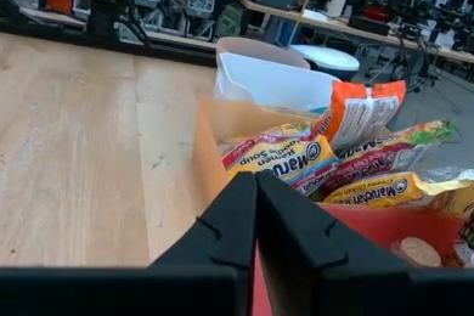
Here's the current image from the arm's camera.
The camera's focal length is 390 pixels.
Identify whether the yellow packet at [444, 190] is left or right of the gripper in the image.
Right.

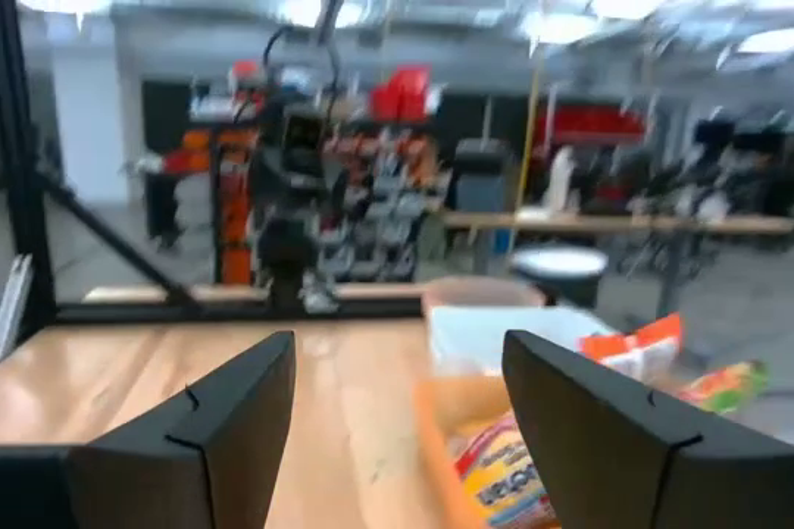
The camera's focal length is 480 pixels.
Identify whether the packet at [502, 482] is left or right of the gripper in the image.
Right.

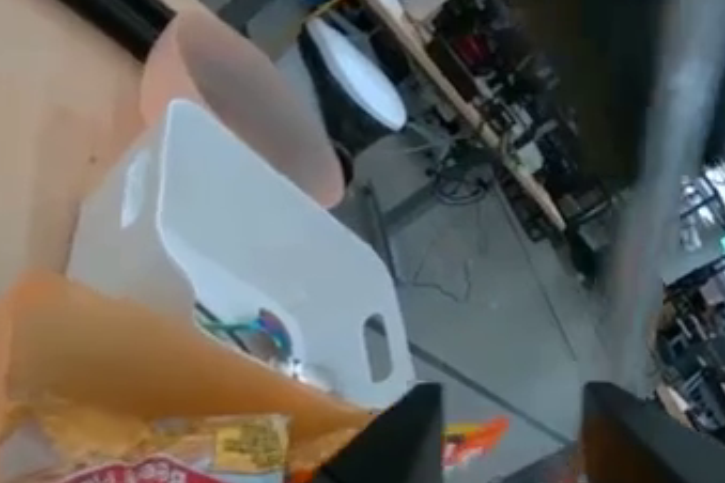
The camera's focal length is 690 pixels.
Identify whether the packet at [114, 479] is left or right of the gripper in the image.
Left.

